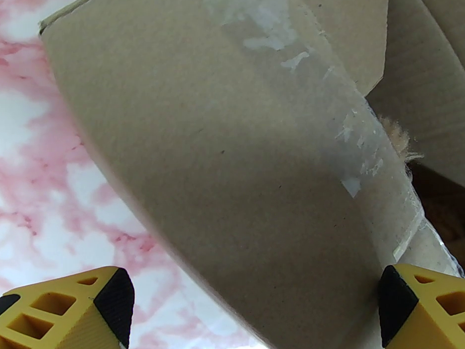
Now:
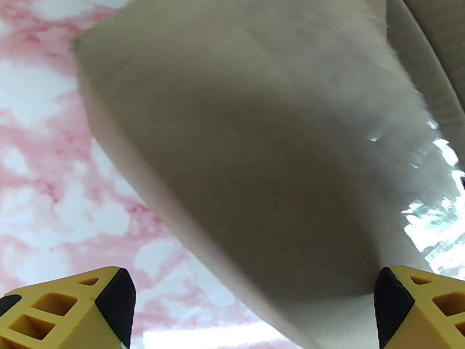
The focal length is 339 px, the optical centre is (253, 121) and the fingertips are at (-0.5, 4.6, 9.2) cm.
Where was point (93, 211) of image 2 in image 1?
[74, 243]
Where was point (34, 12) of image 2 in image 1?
[1, 34]
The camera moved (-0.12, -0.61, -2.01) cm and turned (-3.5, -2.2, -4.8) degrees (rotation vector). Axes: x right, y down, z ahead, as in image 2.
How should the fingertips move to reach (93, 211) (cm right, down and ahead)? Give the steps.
Match in image 1: (74, 243)
Lens distortion: small
Corrected for the turn = (74, 243) rotated by (3.5, 2.2, 4.8) degrees = (85, 204)
Shift in x = 85 − 93 = -8 px, too small to triangulate
Depth ≈ 21.8 cm
Right of the camera ≈ -11.6 cm
Down from the camera ≈ 6.5 cm
Offset = (right, down, depth) − fingertips = (-11.6, 6.5, 21.8) − (-0.5, 4.6, 9.2) = (-11.1, 1.9, 12.6) cm
Would closing now pinch that exact spot? no
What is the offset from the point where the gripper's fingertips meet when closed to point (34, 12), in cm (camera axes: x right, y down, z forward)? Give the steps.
Match in image 1: (1, 34)
Lens distortion: too large to triangulate
Depth ≈ 21.3 cm
Right of the camera ≈ -17.5 cm
Down from the camera ≈ -8.8 cm
Offset = (right, down, depth) − fingertips = (-17.5, -8.8, 21.3) − (-0.5, 4.6, 9.2) = (-17.0, -13.4, 12.1) cm
Would closing now pinch that exact spot? no
